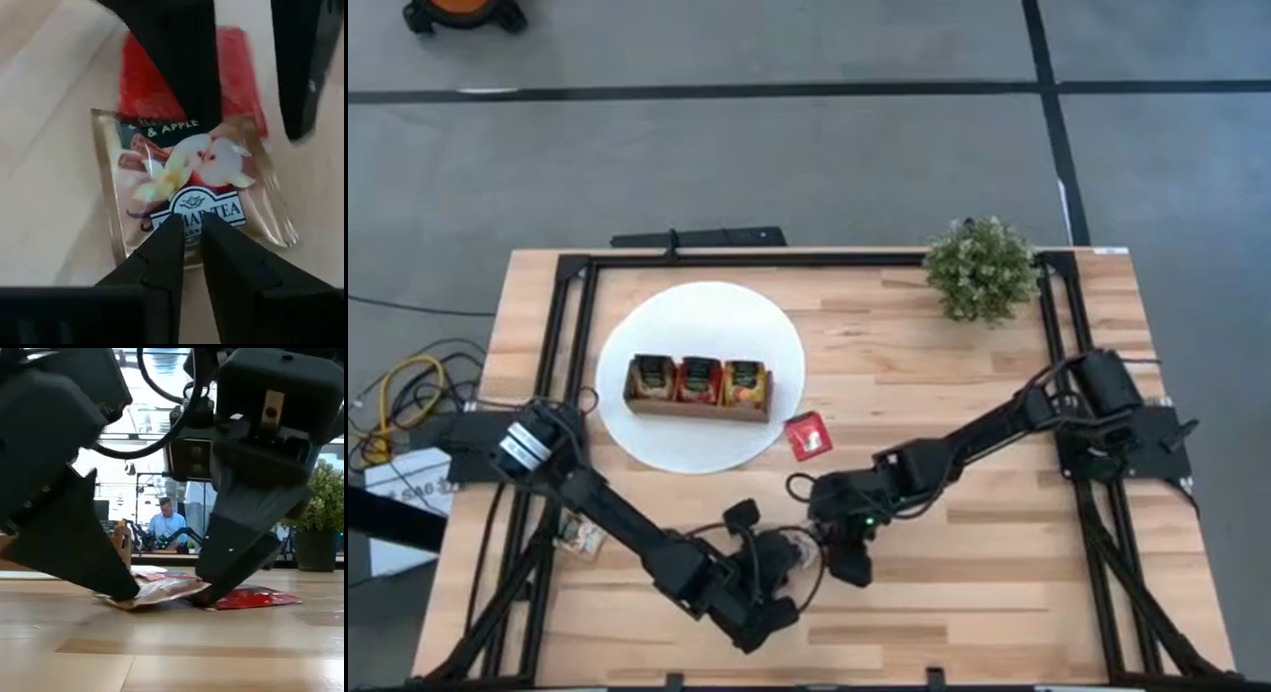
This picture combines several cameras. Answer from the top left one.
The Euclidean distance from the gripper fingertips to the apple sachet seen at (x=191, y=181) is 1.7 cm.
